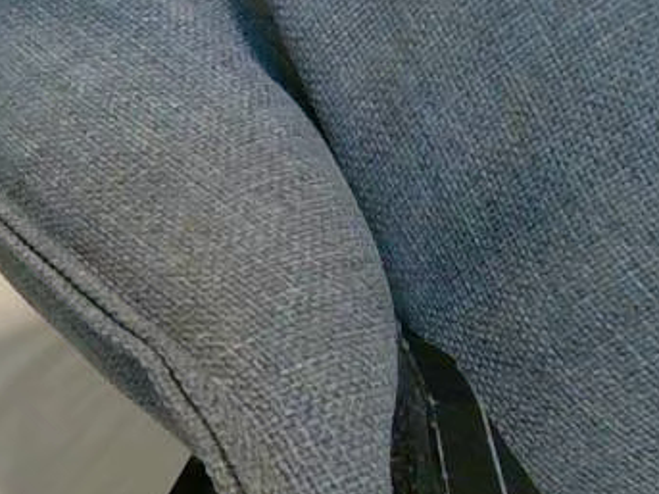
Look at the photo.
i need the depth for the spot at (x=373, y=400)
7.5cm

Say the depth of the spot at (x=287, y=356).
7.3cm

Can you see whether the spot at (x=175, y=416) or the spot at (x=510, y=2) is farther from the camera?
The spot at (x=510, y=2)

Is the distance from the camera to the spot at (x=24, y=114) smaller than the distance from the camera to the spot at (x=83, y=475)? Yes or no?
Yes

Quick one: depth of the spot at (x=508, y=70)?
10.2cm

